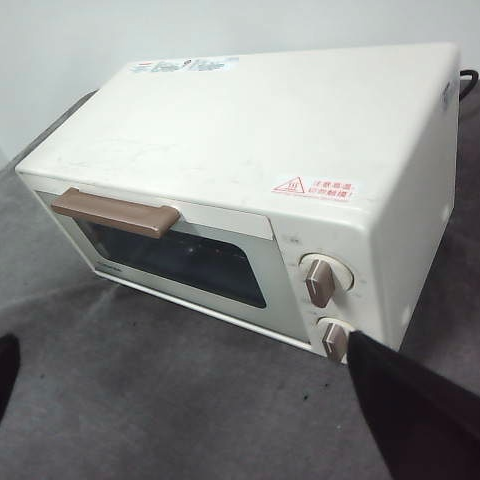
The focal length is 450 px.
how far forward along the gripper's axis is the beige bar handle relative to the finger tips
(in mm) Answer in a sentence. Along the tool axis, the beige bar handle sits beyond the tool tip by 235mm.
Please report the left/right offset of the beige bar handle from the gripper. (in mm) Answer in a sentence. The off-center distance of the beige bar handle from the gripper centerline is 41mm left.
